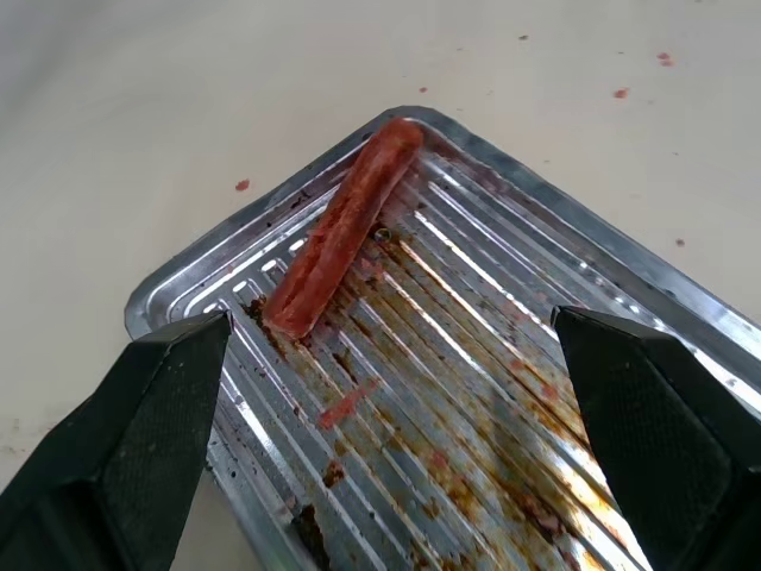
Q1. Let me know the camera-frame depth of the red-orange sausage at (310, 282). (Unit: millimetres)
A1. 141 mm.

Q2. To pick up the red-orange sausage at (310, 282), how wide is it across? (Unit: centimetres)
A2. 1.5 cm.

